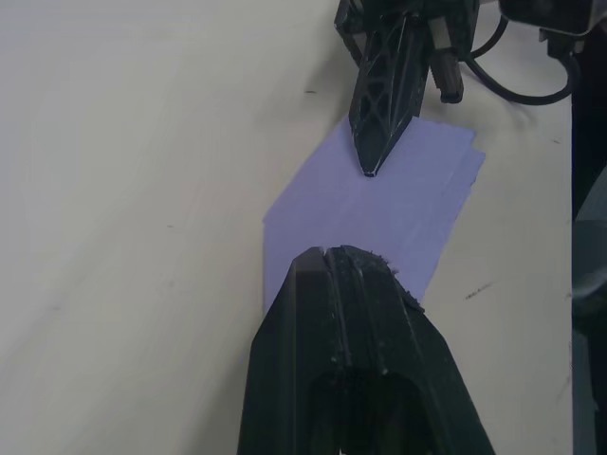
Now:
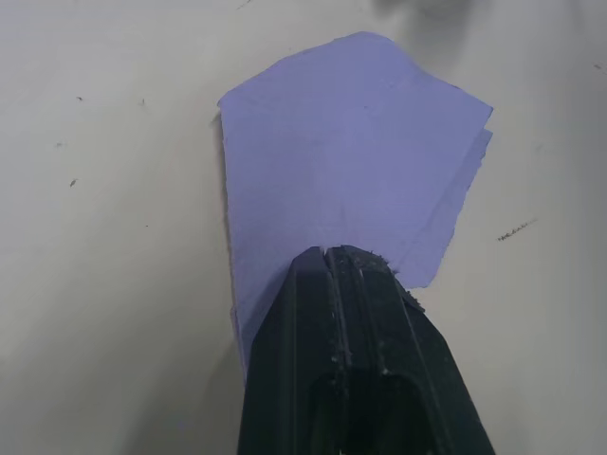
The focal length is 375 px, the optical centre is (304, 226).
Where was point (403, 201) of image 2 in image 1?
hidden
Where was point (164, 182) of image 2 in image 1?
[229, 279]
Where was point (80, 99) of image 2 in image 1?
[171, 229]
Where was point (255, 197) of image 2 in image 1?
hidden
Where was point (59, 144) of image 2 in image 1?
[163, 261]
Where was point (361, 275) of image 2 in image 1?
on the gripper
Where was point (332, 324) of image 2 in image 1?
on the gripper
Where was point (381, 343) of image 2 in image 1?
on the gripper
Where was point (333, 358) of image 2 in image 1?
on the gripper
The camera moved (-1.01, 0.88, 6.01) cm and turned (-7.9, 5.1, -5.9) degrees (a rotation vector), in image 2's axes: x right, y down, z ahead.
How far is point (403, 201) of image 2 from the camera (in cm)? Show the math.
Same point in image 1: hidden, so can't triangulate
Depth by eye: about 11.2 cm
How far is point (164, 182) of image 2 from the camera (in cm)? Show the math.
Same point in image 1: (229, 279)
Lens distortion: small
With the camera's turn undone = (229, 279) rotated by (7.9, -5.1, 5.9) degrees = (192, 218)
Shift in y = 218 - 182 = 36 px
Pixels from centre = 218 - 226 = -8 px
Depth = (focal length * move down - pixels from centre * move ahead) / shift = (375 * 0.88 - (-8) * 6.01) / 36 = (330 - (-48.08)) / 36 = 378.08 / 36 = 10.5 cm
